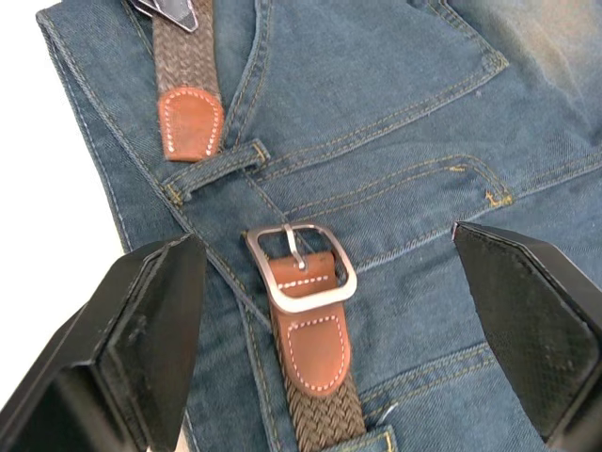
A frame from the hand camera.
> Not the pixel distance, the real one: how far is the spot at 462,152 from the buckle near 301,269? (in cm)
14.1 centimetres
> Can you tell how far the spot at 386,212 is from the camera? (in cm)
20.2 centimetres
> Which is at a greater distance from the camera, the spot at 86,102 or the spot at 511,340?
The spot at 86,102
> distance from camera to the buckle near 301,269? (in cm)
16.1 centimetres
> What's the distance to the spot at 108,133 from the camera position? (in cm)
17.3 centimetres
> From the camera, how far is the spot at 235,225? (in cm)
17.2 centimetres
